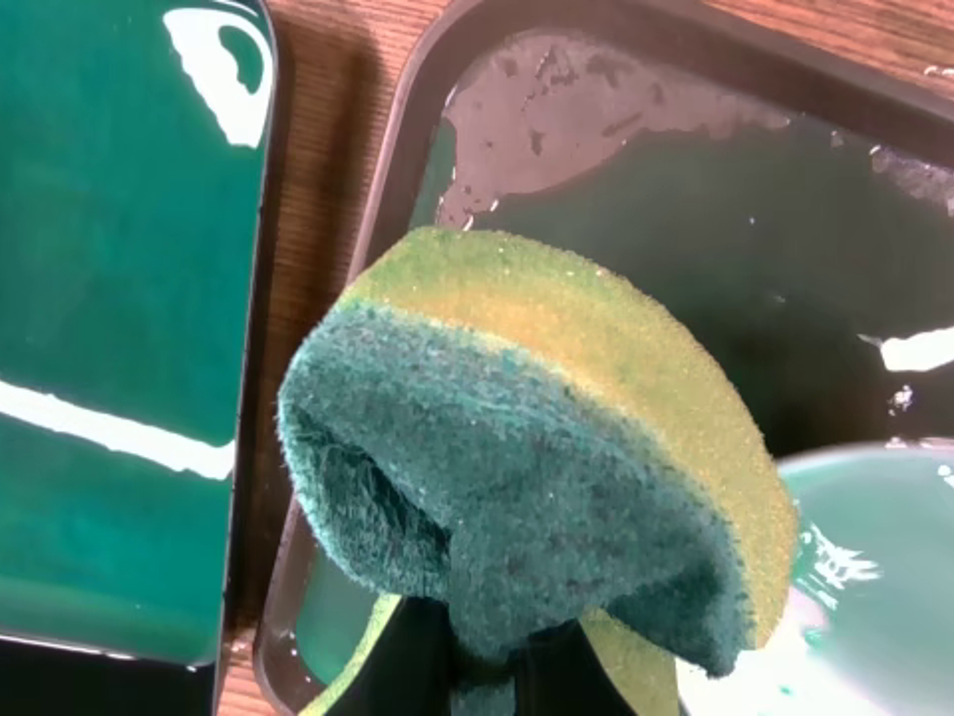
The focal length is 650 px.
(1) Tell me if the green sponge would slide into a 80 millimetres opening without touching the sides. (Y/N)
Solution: Y
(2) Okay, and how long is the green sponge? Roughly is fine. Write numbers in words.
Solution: sixty-six millimetres
